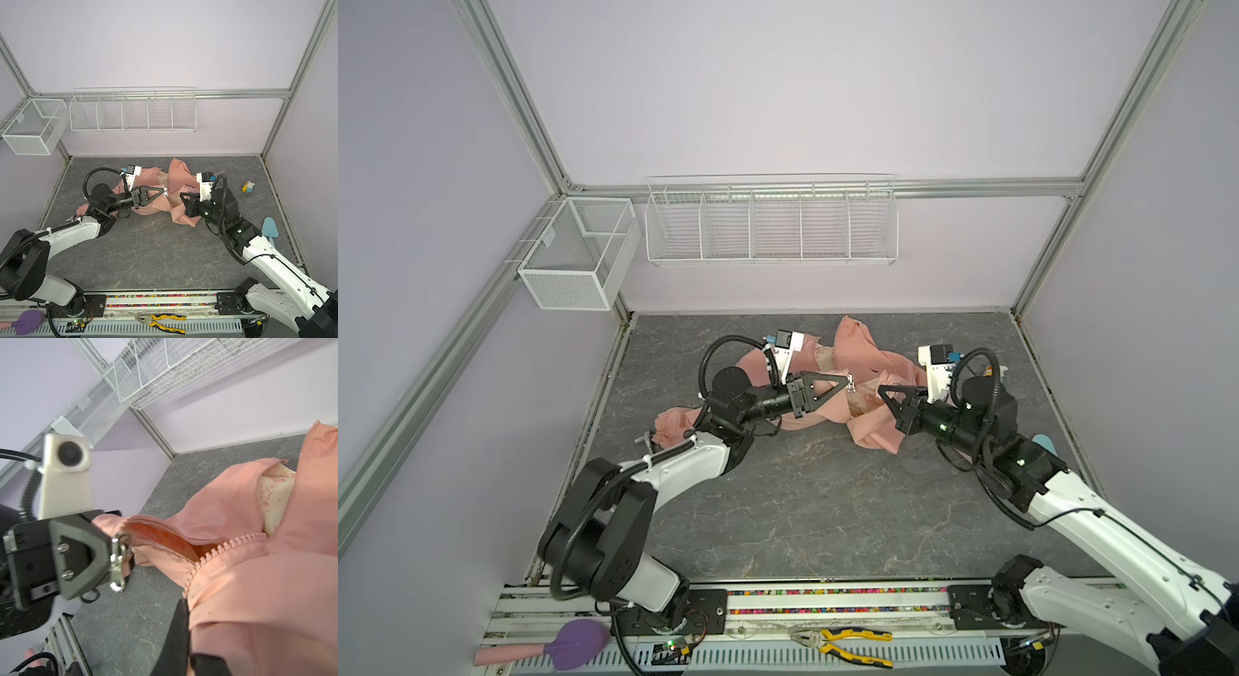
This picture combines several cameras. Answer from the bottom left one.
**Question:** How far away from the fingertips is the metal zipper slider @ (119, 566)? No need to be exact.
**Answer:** 0.05 metres

